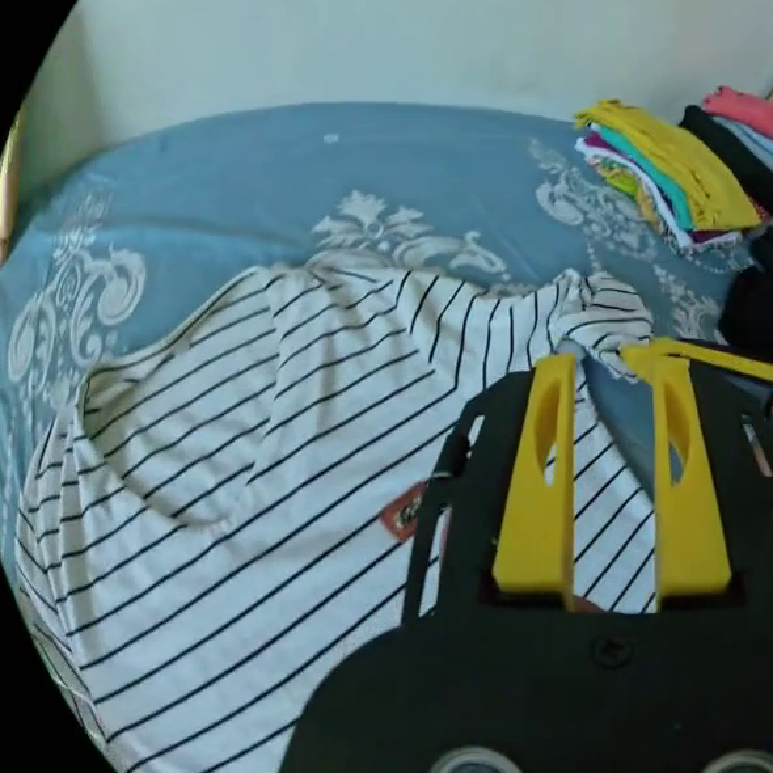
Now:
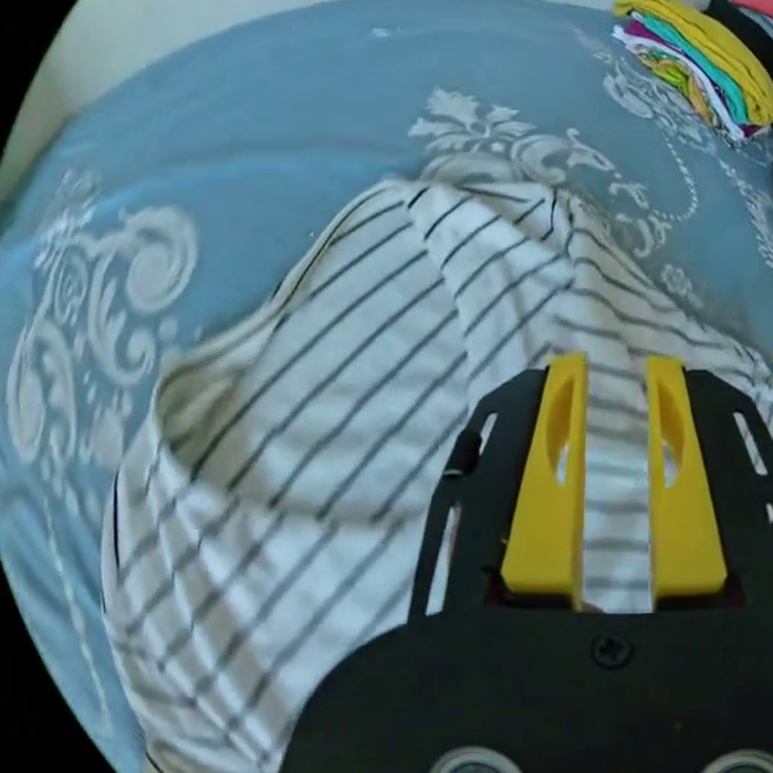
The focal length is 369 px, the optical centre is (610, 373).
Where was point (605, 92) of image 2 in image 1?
[535, 199]
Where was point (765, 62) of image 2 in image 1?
[736, 169]
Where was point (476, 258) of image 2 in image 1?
[309, 339]
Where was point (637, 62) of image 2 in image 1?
[591, 172]
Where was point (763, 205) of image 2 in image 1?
[699, 311]
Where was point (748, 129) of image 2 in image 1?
[697, 235]
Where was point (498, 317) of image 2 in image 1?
[306, 391]
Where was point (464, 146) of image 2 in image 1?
[352, 243]
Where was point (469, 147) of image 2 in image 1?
[357, 244]
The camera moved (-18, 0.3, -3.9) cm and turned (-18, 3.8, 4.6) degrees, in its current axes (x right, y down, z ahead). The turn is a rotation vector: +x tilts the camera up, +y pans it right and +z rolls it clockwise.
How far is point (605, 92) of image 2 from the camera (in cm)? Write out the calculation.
Same point in image 1: (535, 199)
Lens distortion: too large to triangulate
Depth by eye ≈ 47.8 cm
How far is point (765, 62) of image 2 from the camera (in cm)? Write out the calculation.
Same point in image 1: (736, 169)
Lens distortion: too large to triangulate
Depth by eye ≈ 74.5 cm
